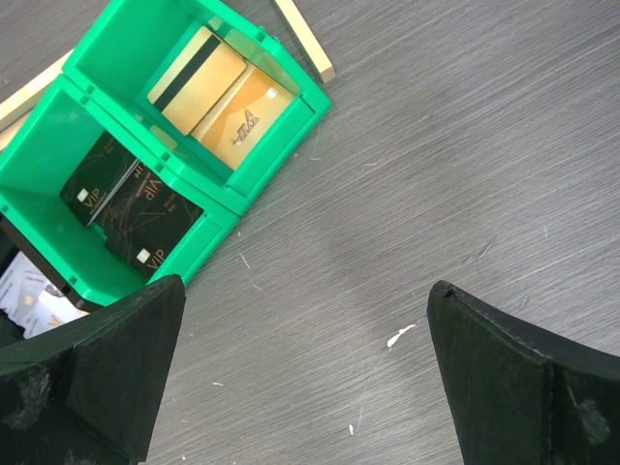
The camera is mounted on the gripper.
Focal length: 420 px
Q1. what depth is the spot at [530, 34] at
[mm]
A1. 340 mm

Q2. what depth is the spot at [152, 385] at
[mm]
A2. 122 mm

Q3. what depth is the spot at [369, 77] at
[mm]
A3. 365 mm

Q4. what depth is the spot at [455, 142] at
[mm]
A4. 347 mm

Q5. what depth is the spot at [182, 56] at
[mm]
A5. 388 mm

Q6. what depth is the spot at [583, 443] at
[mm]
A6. 65 mm

